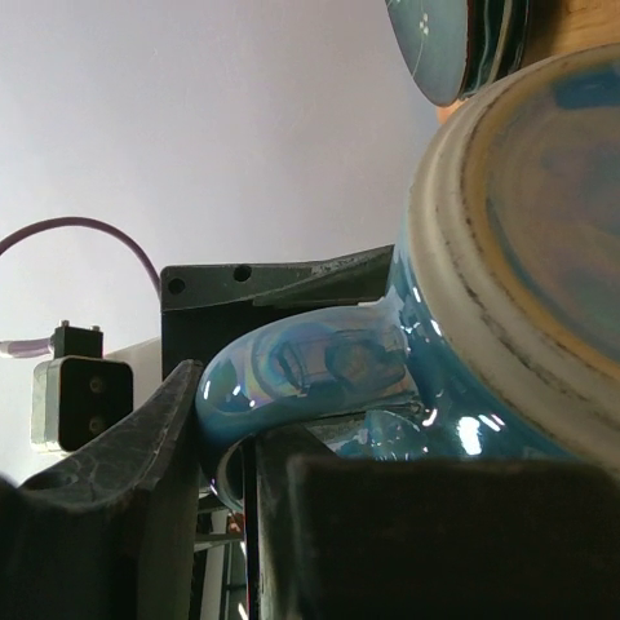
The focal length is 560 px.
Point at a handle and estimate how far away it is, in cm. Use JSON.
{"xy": [317, 367], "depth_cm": 11.1}
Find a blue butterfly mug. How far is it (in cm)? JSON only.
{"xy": [579, 330], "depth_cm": 10.5}
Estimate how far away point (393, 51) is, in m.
0.70
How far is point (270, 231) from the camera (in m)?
0.80
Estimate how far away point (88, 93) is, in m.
0.73
